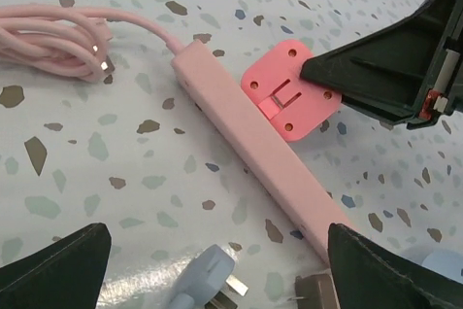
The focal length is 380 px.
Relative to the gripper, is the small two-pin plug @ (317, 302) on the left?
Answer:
nope
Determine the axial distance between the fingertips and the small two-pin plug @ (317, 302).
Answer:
It's 22 millimetres.
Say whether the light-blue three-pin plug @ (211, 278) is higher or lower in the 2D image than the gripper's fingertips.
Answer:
In the 2D image, the light-blue three-pin plug @ (211, 278) appears lower than the gripper's fingertips.
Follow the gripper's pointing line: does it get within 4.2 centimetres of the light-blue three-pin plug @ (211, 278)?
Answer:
nope
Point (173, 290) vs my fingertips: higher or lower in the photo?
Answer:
In the photo, point (173, 290) appears lower than the fingertips.
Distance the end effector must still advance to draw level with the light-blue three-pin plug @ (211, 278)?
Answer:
23 millimetres ahead.
